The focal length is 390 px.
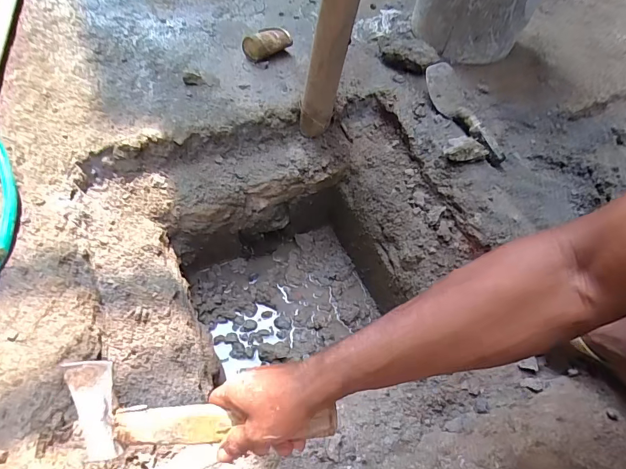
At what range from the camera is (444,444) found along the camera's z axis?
53.8 cm

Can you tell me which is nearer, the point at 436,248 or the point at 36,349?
the point at 36,349

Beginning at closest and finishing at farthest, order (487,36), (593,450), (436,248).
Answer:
1. (593,450)
2. (436,248)
3. (487,36)

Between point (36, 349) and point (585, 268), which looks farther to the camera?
point (36, 349)

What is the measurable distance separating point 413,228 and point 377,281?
159mm

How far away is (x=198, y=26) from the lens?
2.924ft

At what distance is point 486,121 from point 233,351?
0.740 metres

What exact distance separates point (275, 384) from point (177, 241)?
1.642ft

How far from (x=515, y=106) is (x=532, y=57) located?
0.795ft

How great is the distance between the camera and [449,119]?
0.842 meters

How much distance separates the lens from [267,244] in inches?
38.69

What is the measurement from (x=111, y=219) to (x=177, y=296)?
0.616 ft

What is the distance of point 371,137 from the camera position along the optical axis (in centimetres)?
87.4

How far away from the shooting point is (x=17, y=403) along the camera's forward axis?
47.8 centimetres

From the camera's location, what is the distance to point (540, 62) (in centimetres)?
101.9

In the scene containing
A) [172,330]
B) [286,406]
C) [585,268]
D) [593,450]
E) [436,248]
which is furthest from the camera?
[436,248]

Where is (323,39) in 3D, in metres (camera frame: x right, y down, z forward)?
(0.019, -0.352, 0.700)

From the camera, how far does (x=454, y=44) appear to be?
3.077ft

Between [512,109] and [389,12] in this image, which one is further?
[389,12]

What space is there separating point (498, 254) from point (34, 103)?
32.86 inches

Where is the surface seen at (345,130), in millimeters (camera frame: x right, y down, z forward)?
(72, -232, 869)

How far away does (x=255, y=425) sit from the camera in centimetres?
35.3

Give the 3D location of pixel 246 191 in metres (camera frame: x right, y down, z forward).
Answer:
(-0.136, -0.087, 0.790)
